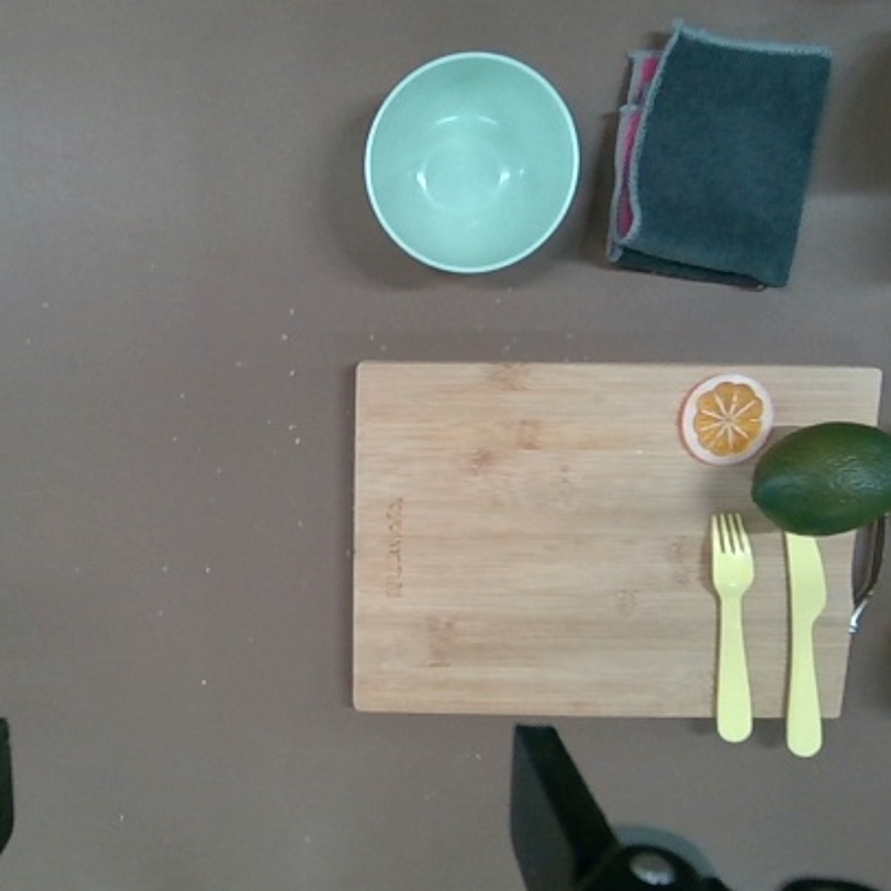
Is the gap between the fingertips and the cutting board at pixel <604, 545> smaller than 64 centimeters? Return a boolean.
true

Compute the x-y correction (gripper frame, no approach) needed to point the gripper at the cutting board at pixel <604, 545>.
right: 19.5 centimeters and down: 5.6 centimeters

